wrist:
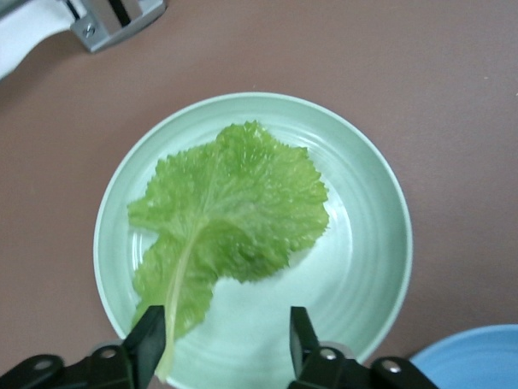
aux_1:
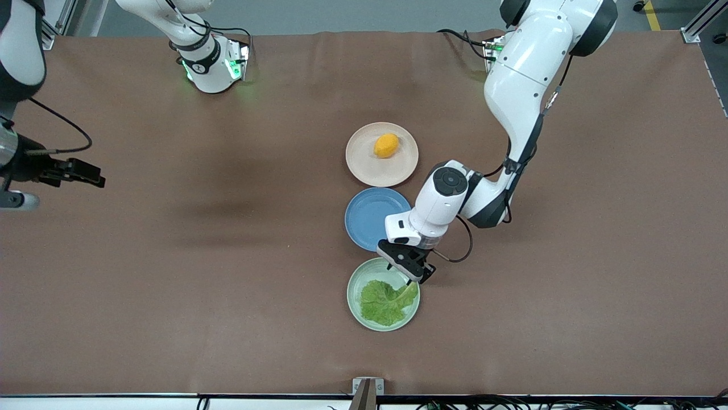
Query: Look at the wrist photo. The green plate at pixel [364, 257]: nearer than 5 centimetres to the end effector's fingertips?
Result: No
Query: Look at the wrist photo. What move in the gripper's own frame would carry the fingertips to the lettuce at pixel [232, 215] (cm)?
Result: Shift 0.1 centimetres to the right, 5.5 centimetres up and 4.5 centimetres forward.
